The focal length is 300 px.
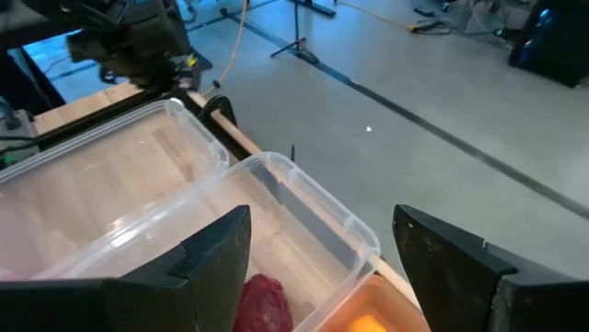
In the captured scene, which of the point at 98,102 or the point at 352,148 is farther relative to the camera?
the point at 352,148

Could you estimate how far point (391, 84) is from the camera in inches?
88.37

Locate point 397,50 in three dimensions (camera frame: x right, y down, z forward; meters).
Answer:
(0.836, -1.003, 2.576)

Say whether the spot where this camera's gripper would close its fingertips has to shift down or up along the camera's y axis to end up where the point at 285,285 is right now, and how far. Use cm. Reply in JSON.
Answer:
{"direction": "down", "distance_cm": 14.3}

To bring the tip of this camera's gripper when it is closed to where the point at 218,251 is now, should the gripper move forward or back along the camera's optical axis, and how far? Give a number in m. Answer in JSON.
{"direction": "back", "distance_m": 0.037}

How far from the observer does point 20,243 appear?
18.37 inches

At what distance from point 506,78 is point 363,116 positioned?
1207 millimetres

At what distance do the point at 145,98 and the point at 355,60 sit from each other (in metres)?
2.101

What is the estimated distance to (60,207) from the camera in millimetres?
508

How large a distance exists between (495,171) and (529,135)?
0.443 metres

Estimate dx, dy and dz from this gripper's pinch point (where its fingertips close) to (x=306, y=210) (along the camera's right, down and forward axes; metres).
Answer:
(-0.002, 0.050, 0.355)

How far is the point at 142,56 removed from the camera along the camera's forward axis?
1.406 feet

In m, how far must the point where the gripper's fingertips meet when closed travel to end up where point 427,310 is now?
0.042

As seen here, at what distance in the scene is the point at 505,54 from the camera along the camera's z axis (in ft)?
8.119

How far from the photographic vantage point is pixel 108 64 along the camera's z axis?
1.389ft

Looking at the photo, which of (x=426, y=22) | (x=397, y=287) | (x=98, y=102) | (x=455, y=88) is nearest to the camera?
(x=397, y=287)

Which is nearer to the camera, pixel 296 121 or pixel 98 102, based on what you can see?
pixel 98 102

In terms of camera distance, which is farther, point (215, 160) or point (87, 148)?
point (87, 148)

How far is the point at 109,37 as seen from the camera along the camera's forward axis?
1.332 ft

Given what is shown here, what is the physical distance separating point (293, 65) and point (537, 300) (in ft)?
8.429

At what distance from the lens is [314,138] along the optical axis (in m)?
1.877

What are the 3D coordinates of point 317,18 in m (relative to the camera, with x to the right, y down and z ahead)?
(0.168, -1.508, 3.050)

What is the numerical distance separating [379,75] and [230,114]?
1917 mm

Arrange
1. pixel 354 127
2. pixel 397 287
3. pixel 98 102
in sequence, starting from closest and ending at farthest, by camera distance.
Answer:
pixel 397 287, pixel 98 102, pixel 354 127

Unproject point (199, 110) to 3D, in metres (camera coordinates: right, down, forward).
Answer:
(-0.217, -0.120, 0.638)

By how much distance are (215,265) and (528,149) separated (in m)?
2.168

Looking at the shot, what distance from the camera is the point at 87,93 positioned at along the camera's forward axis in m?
2.237
